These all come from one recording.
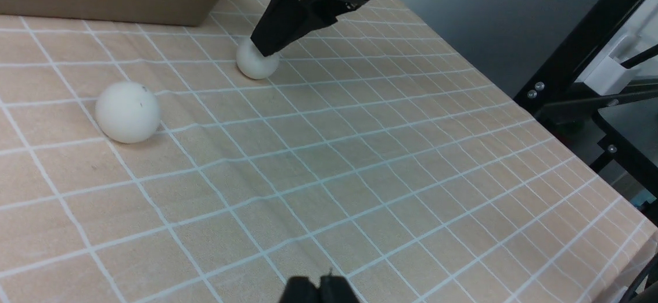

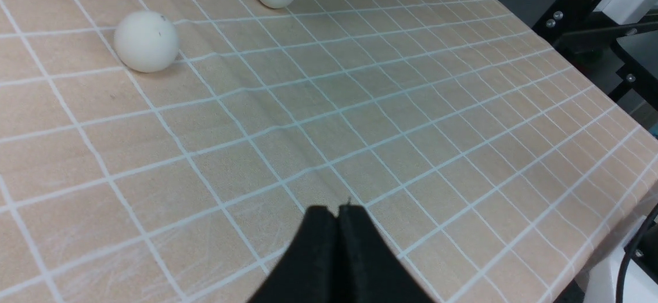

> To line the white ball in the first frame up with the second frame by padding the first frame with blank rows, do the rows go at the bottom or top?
Bottom.
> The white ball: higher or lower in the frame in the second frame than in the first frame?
Higher.
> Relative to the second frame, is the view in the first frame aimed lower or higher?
Higher.
